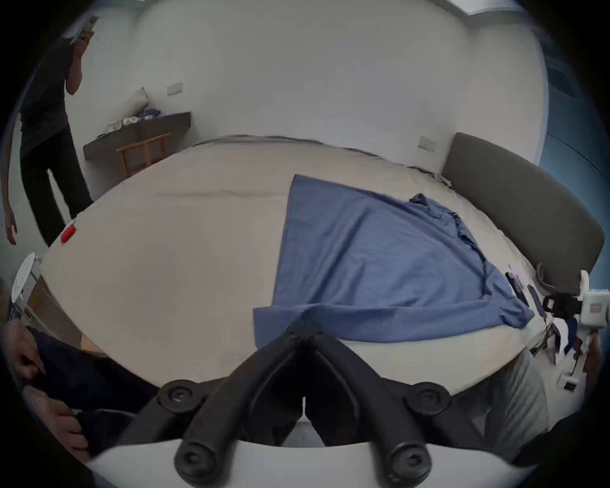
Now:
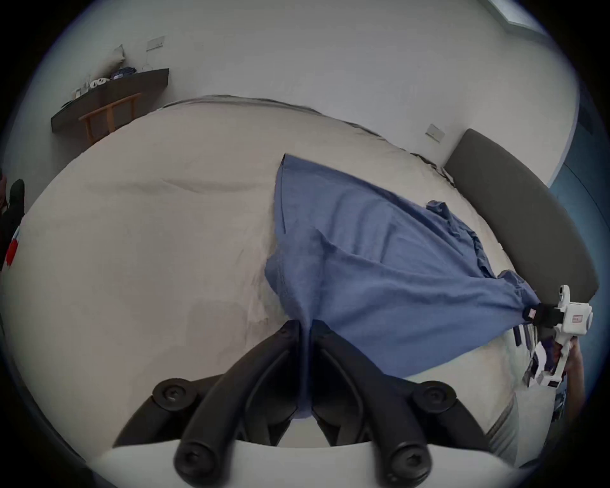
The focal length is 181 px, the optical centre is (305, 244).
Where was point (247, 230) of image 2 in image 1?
[277, 212]
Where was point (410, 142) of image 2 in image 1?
[406, 157]
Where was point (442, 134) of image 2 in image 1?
[433, 144]
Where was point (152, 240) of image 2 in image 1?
[219, 216]
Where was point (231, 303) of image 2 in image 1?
[269, 240]
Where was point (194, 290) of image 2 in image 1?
[248, 235]
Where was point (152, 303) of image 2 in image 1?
[222, 241]
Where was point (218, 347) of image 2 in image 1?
[261, 257]
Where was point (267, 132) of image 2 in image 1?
[282, 161]
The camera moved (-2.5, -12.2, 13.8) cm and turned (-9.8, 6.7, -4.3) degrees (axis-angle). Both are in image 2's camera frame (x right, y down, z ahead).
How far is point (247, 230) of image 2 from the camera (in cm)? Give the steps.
Match in image 1: (277, 212)
Lens distortion: small
Without the rotation = (277, 212) rotated by (9.8, -6.7, 4.3) degrees = (257, 174)
Parallax in y = 174 - 230 = -56 px
Pixels from centre = 174 - 244 = -70 px
Depth = (focal length × move down - pixels from centre × move ahead) / parallax = (181 × (-12.2) - (-70) × 13.8) / (-56) = (-2208.2 - (-966)) / (-56) = -1242.2 / (-56) = 22.2 cm
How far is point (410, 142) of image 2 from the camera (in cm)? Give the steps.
Match in image 1: (406, 157)
Lens distortion: too large to triangulate
Depth by eye ≈ 109.7 cm
